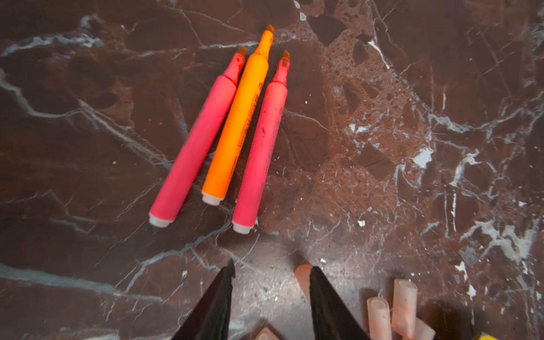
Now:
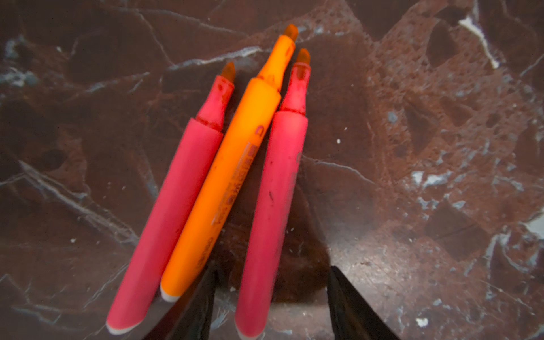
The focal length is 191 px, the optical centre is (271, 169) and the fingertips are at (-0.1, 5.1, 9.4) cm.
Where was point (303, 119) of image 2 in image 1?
[285, 87]
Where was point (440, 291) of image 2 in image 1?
[370, 201]
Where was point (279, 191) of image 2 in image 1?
[269, 128]
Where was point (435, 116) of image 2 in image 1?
[359, 92]
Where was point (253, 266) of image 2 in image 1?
[249, 178]
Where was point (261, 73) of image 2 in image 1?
[257, 51]
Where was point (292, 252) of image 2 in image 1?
[278, 173]
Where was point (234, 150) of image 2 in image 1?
[246, 97]
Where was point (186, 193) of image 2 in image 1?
[213, 123]
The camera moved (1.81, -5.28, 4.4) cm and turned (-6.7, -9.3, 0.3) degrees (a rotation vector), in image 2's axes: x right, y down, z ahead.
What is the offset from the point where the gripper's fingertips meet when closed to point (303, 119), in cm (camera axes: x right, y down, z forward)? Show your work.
In image 1: (285, 87)
Lens distortion: small, but non-square pixels can throw off triangulation
Estimated depth ≈ 7.8 cm
Right of the camera ≈ 1.3 cm
Down from the camera ≈ -1.9 cm
From the fingertips = (right, down, depth) - fingertips = (1.3, -1.9, 7.8) - (-0.1, 5.1, 9.4) = (1.4, -7.0, -1.6) cm
If I closed now, would that point be between the fingertips? no
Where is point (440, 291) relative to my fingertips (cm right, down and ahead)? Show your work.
In image 1: (370, 201)
Lens distortion: small
Corrected for the turn = (370, 201) rotated by (6.7, 9.3, -0.3) degrees = (412, 180)
Parallax in y = 180 - 291 = -111 px
Pixels from centre = 180 - 169 = 11 px
Depth = (focal length × move down - pixels from centre × move ahead) / parallax = (191 × (-5.28) - 11 × 4.4) / (-111) = (-1008.48 - 48.4) / (-111) = -1056.88 / (-111) = 9.5 cm
Right of the camera ≈ 8.5 cm
Down from the camera ≈ 5.7 cm
From the fingertips = (right, down, depth) - fingertips = (8.5, 5.7, 9.5) - (-0.1, 5.1, 9.4) = (8.6, 0.6, 0.1) cm
If I closed now, would that point be between the fingertips? no
